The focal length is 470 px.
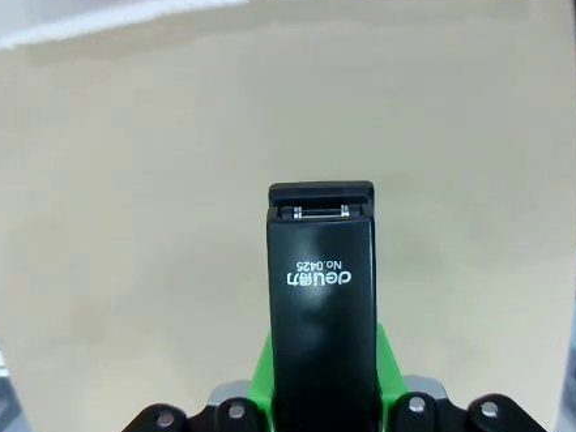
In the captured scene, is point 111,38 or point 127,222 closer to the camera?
point 111,38

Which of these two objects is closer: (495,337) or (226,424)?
(226,424)

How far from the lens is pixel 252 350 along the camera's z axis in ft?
1.390

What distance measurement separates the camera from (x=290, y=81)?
14.44 inches

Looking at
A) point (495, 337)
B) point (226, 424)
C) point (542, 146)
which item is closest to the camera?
point (226, 424)

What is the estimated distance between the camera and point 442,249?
40.0 cm

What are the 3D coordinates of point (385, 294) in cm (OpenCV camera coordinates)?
(8.6, 6.9, 41.0)

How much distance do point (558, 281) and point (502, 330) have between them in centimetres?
7.4

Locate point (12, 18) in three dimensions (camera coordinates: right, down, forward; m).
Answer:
(-0.225, -0.158, 0.317)

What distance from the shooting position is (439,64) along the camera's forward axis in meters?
0.362

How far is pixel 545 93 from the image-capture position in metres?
0.364

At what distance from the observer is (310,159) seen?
382 millimetres

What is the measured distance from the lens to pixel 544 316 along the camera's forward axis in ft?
1.366

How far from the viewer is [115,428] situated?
0.448m

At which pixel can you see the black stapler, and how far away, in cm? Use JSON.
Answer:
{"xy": [320, 316], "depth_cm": 11.1}

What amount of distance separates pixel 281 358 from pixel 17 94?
0.378 meters

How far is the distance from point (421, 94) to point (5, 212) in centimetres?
38.5

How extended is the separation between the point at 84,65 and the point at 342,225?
1.107 feet
